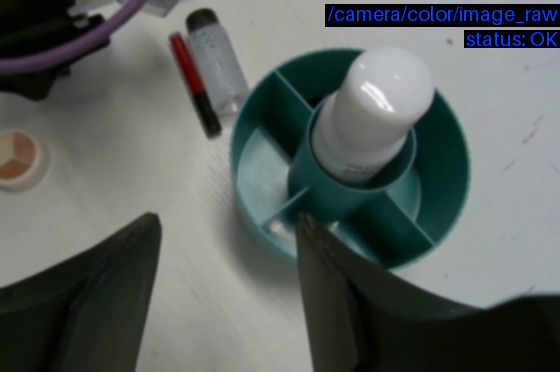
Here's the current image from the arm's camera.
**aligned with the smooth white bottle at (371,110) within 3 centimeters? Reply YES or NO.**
NO

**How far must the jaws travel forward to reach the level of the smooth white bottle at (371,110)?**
Approx. 4.4 centimeters.

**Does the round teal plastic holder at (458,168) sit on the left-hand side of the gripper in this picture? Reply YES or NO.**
NO

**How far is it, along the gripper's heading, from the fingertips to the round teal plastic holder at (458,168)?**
Still 8.9 centimeters.

